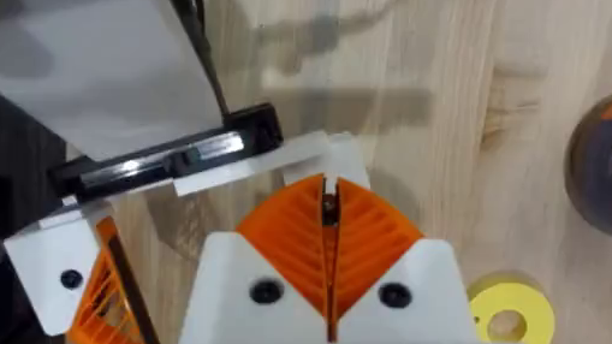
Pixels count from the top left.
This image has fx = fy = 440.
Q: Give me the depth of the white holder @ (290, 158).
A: That's 20cm.
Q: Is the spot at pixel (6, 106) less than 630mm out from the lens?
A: No.
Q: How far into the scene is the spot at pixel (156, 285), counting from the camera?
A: 41cm.
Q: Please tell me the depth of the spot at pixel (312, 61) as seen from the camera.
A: The spot at pixel (312, 61) sits about 38cm away.
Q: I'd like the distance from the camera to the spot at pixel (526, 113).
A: The camera is 38cm from the spot at pixel (526, 113).
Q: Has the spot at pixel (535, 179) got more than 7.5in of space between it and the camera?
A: Yes.
